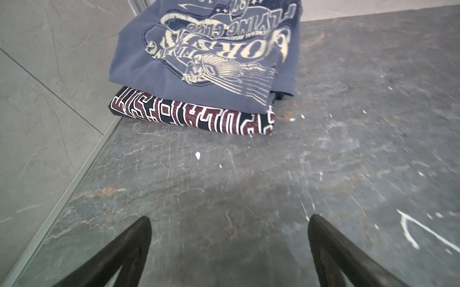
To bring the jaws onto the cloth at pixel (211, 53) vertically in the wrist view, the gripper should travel 88 mm up.
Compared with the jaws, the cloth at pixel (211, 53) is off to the left.
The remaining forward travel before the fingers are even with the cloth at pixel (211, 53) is 180 mm.
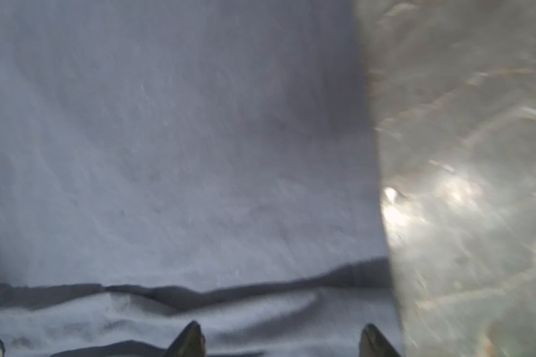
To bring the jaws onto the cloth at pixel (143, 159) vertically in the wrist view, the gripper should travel 20 mm up.
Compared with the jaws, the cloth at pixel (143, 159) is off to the left.
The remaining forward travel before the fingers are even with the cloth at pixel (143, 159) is 98 mm.
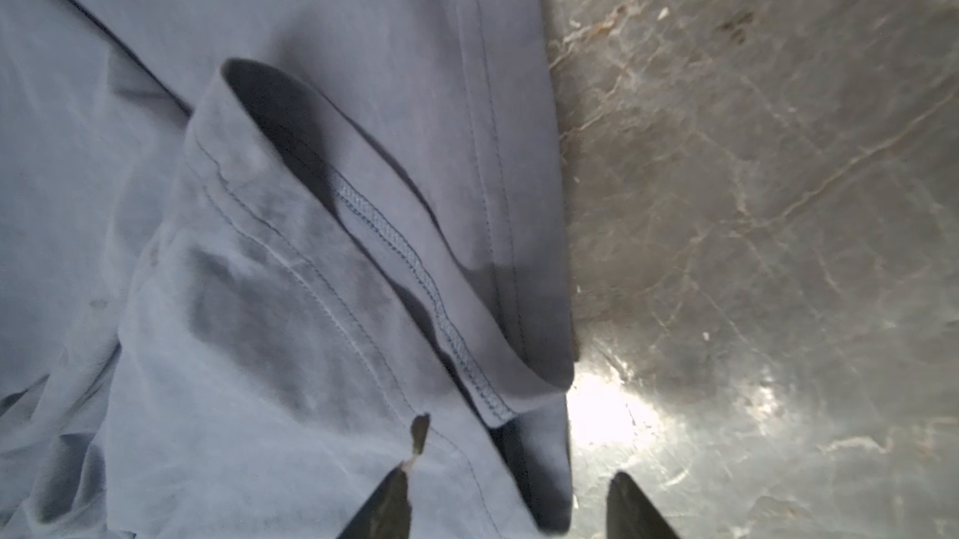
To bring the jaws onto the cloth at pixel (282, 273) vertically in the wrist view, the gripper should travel 34 mm up.
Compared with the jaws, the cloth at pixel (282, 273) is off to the left.
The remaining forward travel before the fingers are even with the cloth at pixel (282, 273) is 45 mm.
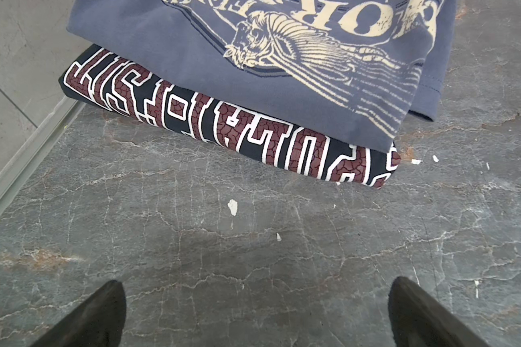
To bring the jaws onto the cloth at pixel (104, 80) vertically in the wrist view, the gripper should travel 41 mm up.
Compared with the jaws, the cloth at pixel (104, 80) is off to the left.
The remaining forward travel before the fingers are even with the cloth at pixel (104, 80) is 146 mm.
